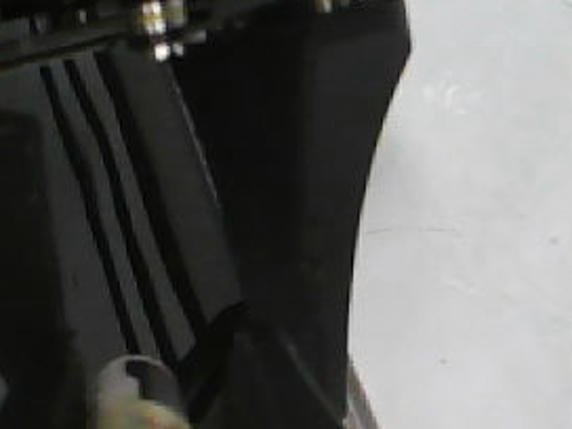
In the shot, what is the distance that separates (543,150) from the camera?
0.956 ft

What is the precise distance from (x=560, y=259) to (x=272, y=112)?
0.451 feet

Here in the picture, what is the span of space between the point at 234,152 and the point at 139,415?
0.288 feet

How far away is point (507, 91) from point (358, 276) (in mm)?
67

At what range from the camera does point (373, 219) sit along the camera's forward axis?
0.31 m

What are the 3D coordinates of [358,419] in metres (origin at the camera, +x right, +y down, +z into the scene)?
(0.018, 0.054, 0.283)

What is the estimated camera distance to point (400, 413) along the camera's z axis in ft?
0.95

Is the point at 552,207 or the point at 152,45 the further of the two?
the point at 552,207

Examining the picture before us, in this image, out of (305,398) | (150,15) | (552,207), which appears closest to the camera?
(305,398)

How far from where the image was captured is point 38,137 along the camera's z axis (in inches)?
5.51

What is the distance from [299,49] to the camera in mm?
161

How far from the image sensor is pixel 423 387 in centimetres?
28.8

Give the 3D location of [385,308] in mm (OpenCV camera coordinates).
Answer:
(27, 26, 299)

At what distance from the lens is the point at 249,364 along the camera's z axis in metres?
0.10

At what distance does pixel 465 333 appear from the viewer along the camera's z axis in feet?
0.94

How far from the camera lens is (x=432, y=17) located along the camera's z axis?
1.038 feet

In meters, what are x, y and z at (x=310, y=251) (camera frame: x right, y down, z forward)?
(0.004, 0.006, 0.174)

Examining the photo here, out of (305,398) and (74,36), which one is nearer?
(305,398)

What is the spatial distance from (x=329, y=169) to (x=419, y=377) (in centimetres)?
13.2

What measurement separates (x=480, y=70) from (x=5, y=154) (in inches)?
7.70

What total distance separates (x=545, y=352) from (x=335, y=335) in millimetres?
113

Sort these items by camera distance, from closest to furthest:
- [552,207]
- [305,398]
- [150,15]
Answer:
[305,398] → [150,15] → [552,207]
